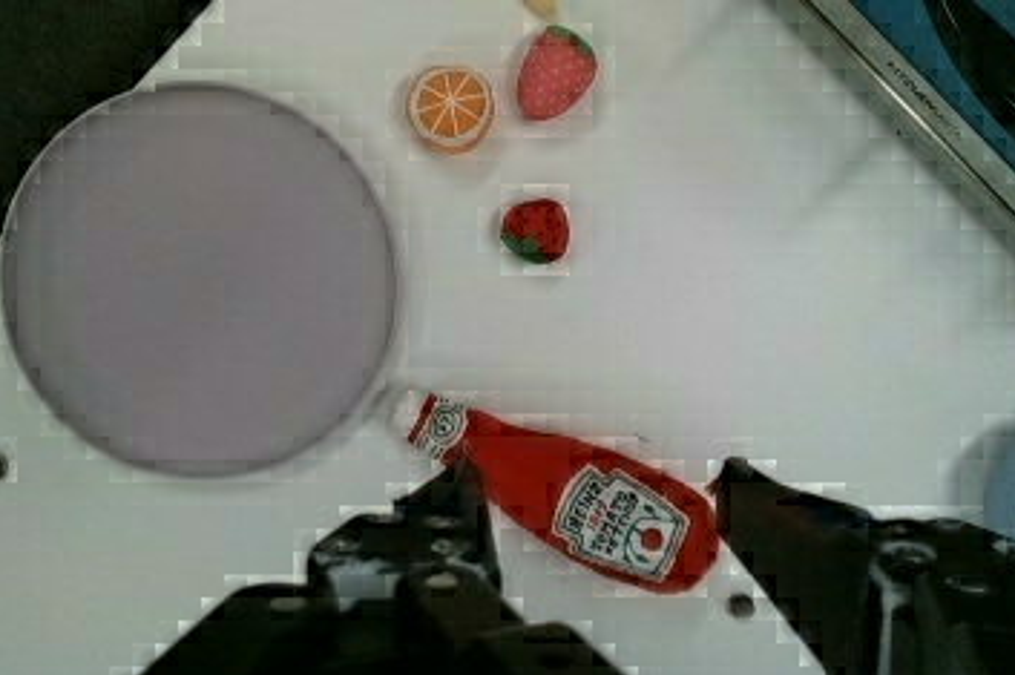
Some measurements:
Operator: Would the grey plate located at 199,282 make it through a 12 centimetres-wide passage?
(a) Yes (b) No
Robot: b
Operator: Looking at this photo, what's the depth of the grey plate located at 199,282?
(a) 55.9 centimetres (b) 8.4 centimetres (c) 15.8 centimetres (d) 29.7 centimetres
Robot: a
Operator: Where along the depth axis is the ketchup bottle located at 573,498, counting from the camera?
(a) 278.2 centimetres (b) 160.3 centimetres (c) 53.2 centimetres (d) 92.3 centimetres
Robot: c
